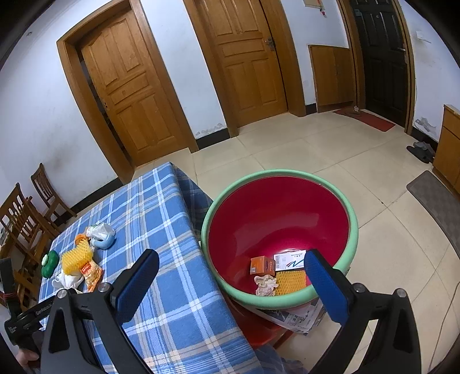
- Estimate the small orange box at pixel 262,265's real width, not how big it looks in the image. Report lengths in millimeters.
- 62 mm wide.
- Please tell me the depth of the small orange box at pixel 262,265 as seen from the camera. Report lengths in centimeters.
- About 40 cm.
